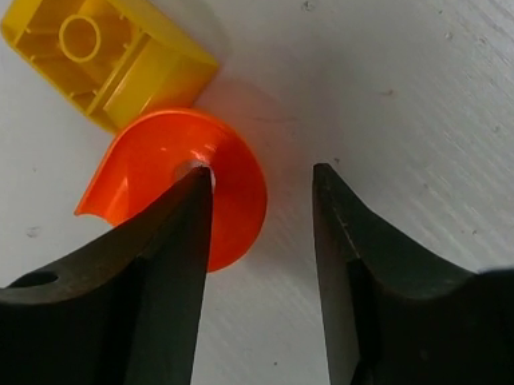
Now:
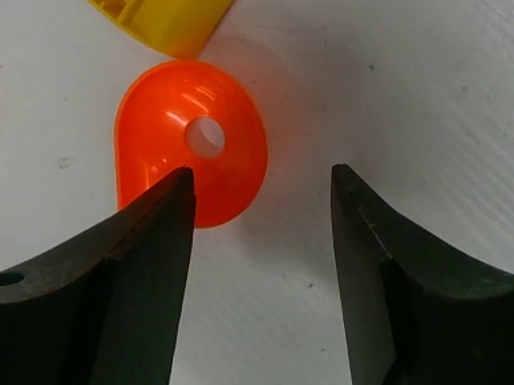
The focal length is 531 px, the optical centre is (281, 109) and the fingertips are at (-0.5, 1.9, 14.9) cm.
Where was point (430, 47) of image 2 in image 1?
[393, 144]
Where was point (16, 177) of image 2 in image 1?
out of view
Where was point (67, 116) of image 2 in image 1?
[36, 188]
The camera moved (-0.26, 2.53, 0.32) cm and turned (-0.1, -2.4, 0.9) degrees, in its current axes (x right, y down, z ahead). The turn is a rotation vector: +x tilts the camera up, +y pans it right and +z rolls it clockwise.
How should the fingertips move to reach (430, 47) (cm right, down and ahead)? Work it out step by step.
In image 1: (393, 144)
Lens distortion: small
Corrected for the turn = (393, 144) rotated by (0.1, 2.4, -0.9) degrees = (417, 141)
Parallax in y = 141 - 47 = 94 px
Pixels from centre = 141 - 109 = 32 px
Depth = (focal length * move down - pixels from centre * move ahead) / parallax = (531 * 2.53 - 32 * 0.32) / 94 = (1343.43 - 10.24) / 94 = 1333.19 / 94 = 14.2 cm
Right of the camera = (x - centre x) * depth / focal length = (430 - 281) * 14.2 / 531 = 4.0 cm
Down from the camera = (y - centre y) * depth / focal length = (47 - 109) * 14.2 / 531 = -1.7 cm
From the fingertips = (right, down, depth) - fingertips = (4.0, -1.7, 14.2) - (-0.5, 1.9, 14.9) = (4.5, -3.6, -0.7) cm
Would the fingertips close on that exact spot? no
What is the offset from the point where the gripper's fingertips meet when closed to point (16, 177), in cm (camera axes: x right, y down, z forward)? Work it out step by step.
In image 1: out of view, so can't triangulate
Depth by eye ≈ 19.1 cm
Right of the camera = (x - centre x) * depth / focal length = (16 - 281) * 19.1 / 531 = -9.5 cm
Down from the camera = (y - centre y) * depth / focal length = (177 - 109) * 19.1 / 531 = 2.4 cm
From the fingertips = (right, down, depth) - fingertips = (-9.5, 2.4, 19.1) - (-0.5, 1.9, 14.9) = (-9.0, 0.5, 4.2) cm
Would the fingertips close on that exact spot? no
